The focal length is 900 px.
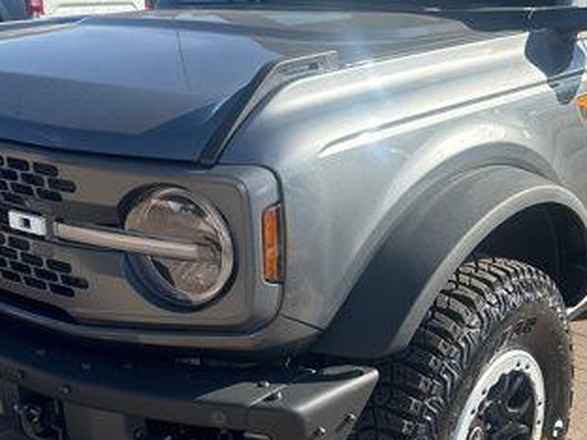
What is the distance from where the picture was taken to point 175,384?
194 centimetres

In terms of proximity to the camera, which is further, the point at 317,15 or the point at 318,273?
the point at 317,15

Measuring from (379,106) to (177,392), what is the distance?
81 cm

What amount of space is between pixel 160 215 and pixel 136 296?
19 cm

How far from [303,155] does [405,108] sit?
41cm

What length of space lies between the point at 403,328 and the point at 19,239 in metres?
0.92

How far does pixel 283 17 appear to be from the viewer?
9.71 feet

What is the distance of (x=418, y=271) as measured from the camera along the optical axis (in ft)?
6.70

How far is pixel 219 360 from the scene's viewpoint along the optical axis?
2011mm

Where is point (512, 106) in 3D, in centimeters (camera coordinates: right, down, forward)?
(62, -32, 252)

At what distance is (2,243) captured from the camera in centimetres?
221

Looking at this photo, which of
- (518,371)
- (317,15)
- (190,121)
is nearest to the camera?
(190,121)

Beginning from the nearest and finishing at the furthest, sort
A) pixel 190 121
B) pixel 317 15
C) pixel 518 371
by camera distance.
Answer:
pixel 190 121
pixel 518 371
pixel 317 15

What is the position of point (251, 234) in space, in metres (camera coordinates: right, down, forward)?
(-0.08, 0.03, 1.82)

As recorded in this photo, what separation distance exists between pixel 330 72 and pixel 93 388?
0.89m

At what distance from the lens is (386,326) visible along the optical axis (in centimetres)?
199

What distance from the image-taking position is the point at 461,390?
7.11 ft

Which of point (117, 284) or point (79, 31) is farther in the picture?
point (79, 31)

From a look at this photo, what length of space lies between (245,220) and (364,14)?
137 cm

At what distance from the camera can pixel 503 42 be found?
2.57 m

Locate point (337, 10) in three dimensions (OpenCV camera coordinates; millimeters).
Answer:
(153, -713, 3069)

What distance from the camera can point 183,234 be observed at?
1.92 meters
